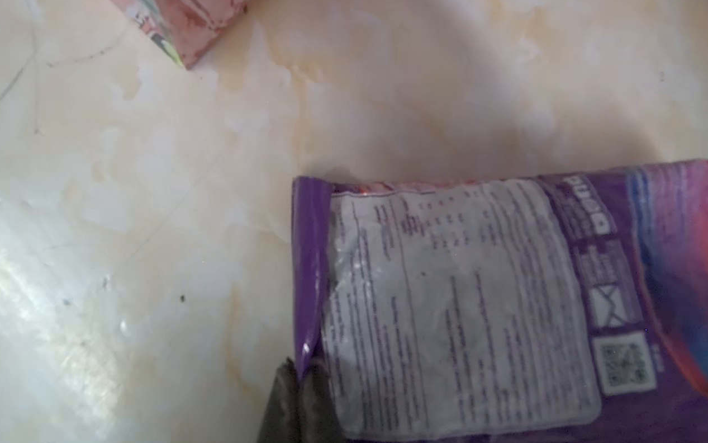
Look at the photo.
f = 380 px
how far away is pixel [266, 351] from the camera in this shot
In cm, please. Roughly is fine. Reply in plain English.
Relative to the camera, pixel [266, 351] sits at a depth of 11 centimeters.
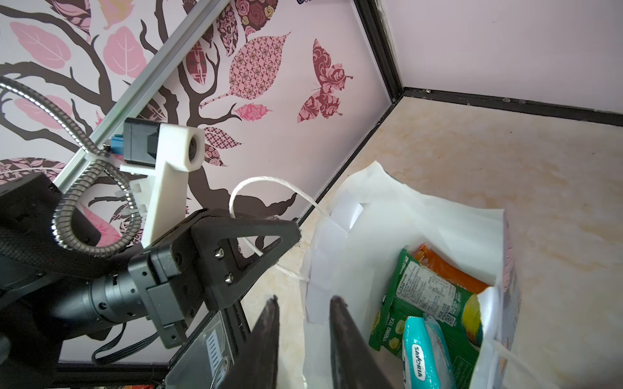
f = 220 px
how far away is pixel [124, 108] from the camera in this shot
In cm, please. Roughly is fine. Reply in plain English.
Relative to the camera, pixel [124, 108] sits at a depth of 35 centimeters.
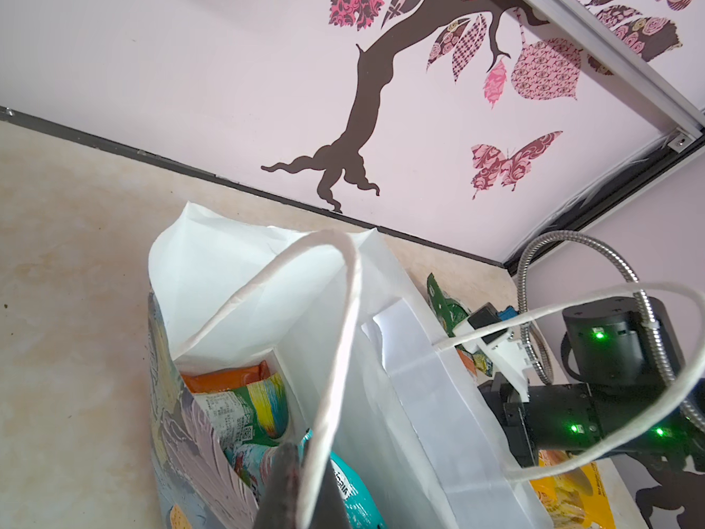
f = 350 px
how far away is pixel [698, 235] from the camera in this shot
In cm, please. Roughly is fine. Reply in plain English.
Relative to the camera, pixel [698, 235] sits at a depth of 78 centimeters.
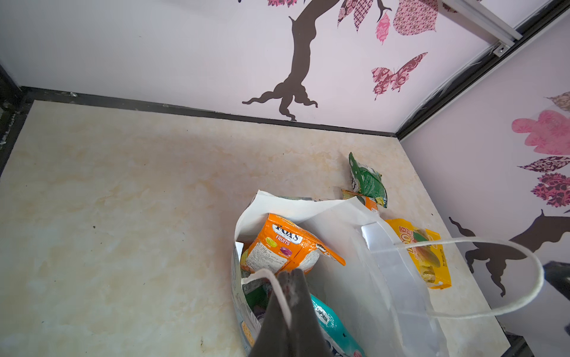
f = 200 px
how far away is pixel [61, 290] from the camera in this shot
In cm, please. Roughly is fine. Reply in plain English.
Relative to the camera, pixel [61, 290] sits at a depth of 29 centimeters.
